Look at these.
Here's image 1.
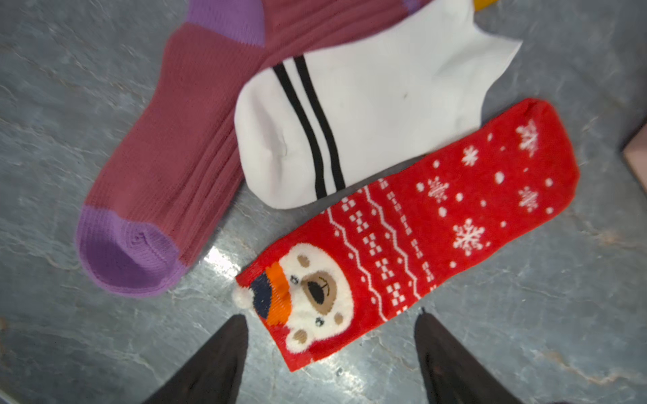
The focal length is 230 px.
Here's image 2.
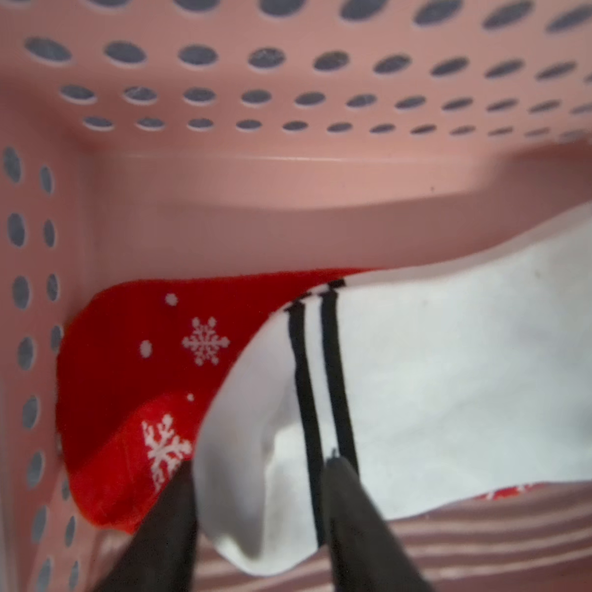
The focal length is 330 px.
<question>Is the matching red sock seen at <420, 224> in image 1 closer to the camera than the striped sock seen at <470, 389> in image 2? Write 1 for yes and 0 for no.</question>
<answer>0</answer>
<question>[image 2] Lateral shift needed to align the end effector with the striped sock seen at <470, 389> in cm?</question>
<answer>right by 8.0 cm</answer>
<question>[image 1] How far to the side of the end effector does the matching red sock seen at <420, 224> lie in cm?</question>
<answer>right by 6.4 cm</answer>
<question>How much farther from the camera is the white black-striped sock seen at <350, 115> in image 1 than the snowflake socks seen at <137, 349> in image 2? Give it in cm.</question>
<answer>3.7 cm</answer>
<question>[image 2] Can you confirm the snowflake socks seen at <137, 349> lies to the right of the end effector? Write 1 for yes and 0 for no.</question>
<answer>0</answer>
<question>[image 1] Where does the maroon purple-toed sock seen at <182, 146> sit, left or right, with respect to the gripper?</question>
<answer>left</answer>
